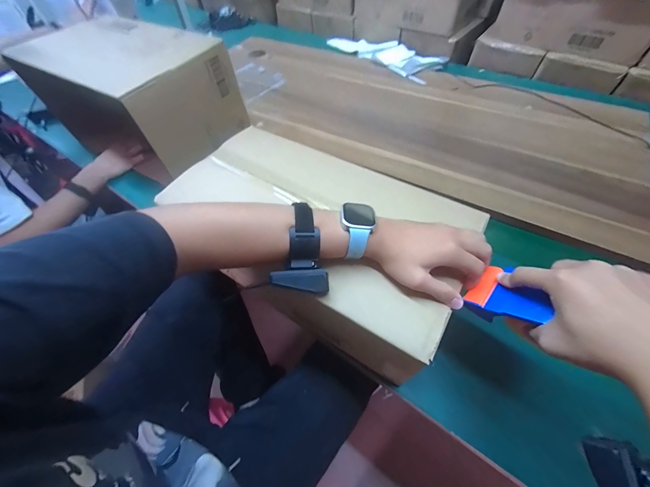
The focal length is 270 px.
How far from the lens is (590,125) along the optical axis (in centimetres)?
73.7

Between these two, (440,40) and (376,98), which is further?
(440,40)

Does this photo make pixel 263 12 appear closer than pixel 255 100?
No

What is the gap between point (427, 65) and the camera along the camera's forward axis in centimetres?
99.8

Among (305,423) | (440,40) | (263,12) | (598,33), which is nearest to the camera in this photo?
(305,423)

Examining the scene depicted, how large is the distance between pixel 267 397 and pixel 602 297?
0.53 m

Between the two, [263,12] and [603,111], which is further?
[263,12]

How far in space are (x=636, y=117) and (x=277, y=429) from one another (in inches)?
46.42

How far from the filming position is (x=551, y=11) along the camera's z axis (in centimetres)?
90.6

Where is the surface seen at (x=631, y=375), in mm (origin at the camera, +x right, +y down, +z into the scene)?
(220, 94, 196)

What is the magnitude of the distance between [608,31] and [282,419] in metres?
1.44

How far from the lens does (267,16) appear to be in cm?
142.3

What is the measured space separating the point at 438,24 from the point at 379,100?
52.4cm

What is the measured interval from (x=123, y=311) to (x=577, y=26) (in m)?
1.43

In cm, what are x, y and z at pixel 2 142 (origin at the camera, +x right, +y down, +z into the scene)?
(-116.9, -36.8, 99.2)

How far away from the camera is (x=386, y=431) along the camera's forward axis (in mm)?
984

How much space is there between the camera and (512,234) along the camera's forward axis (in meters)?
0.59

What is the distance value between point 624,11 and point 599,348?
1.22 m

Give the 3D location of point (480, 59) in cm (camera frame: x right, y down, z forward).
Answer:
(61.0, -72.2, 107.5)

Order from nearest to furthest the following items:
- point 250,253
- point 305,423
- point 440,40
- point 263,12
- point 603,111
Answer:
point 250,253
point 305,423
point 603,111
point 440,40
point 263,12

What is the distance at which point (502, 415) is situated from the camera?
1.398 feet

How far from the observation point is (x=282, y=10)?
4.508 feet

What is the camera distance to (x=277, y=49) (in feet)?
3.69
